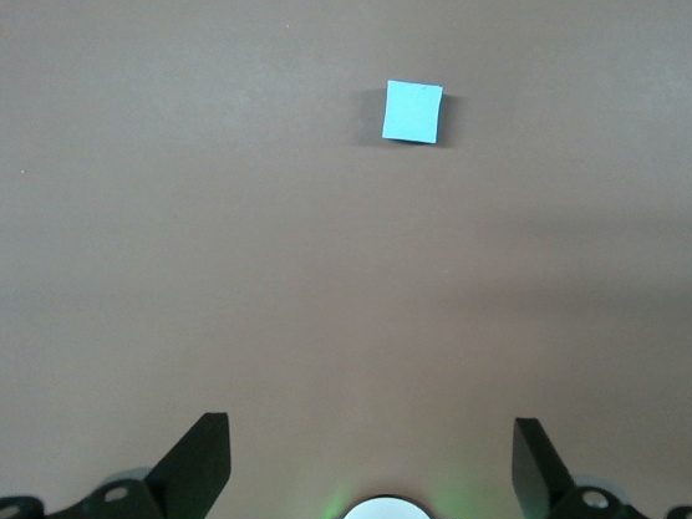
Operator: gap between jaw tips and the blue block at <413, 102>? Measure in inches. Format: JSON
Robot: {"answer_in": 16.7}
